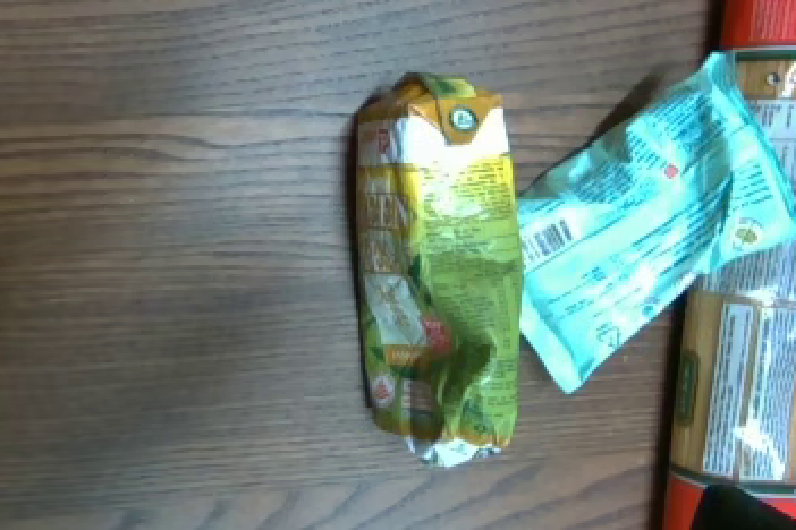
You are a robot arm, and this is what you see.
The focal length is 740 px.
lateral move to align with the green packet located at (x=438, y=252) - right: 0.053 m
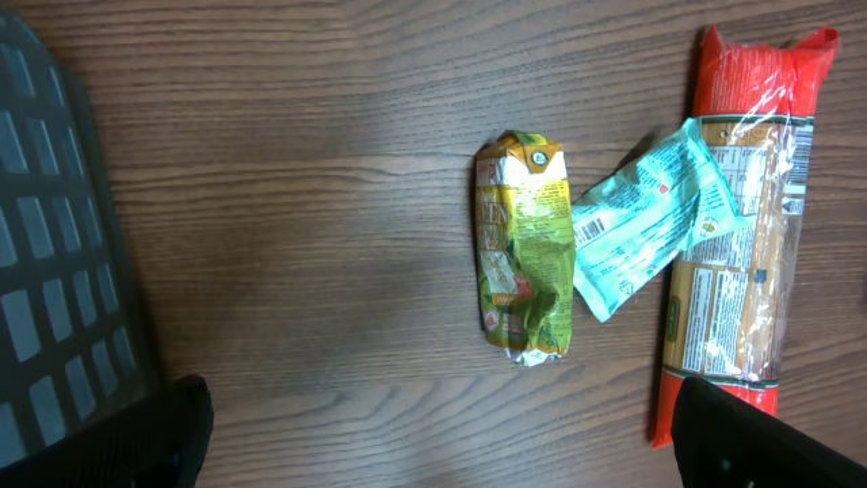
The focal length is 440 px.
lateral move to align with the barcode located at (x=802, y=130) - right: 0.241 m
